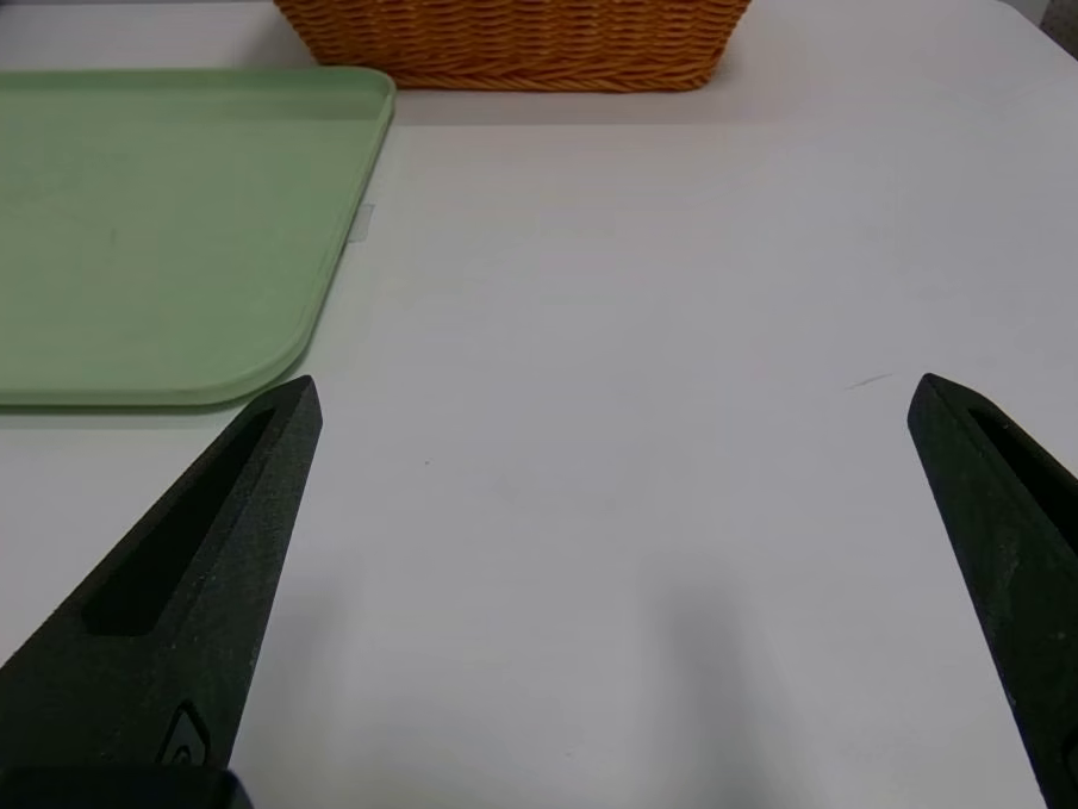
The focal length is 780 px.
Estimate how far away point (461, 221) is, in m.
0.342
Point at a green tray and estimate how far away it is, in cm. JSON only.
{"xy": [60, 234], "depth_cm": 33.3}
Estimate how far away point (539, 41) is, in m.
0.410
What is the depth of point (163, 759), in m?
0.069
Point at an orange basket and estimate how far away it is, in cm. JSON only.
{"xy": [584, 45], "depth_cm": 40.9}
